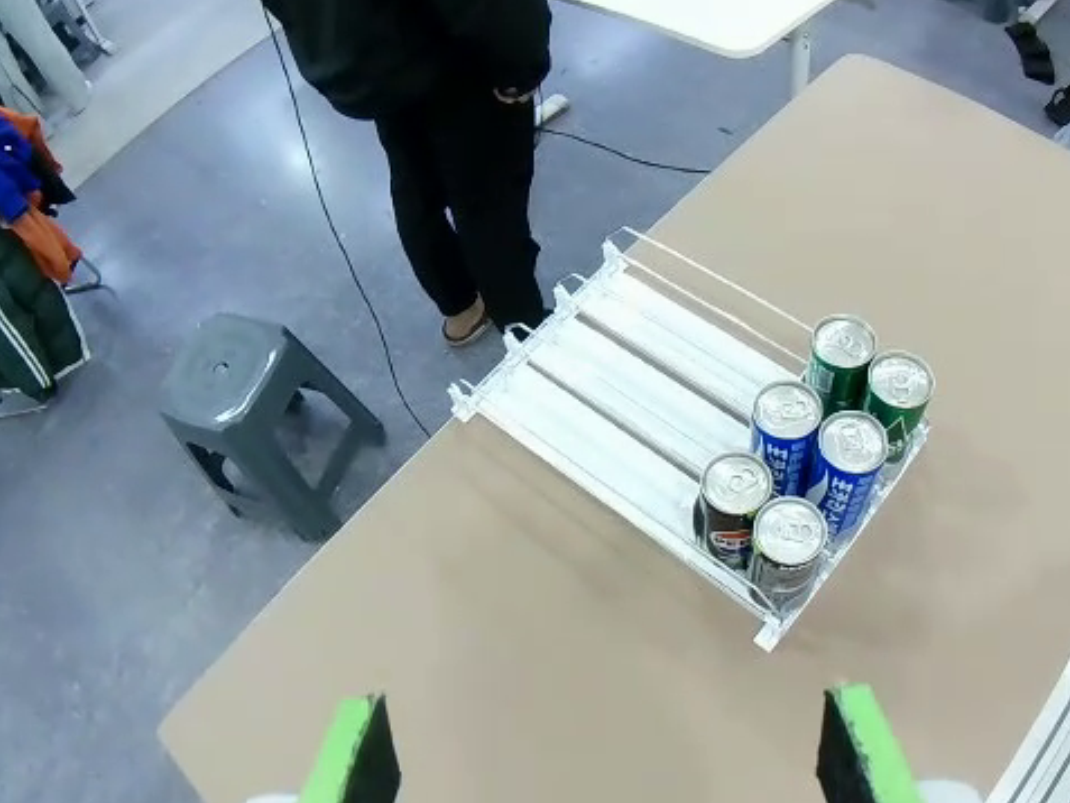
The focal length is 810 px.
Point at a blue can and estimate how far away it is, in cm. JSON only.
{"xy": [788, 404], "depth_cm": 58.2}
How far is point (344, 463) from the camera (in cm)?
177.7
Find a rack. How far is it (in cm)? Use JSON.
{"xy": [633, 386], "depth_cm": 76.6}
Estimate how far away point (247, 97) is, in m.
2.703
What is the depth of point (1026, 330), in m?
0.754
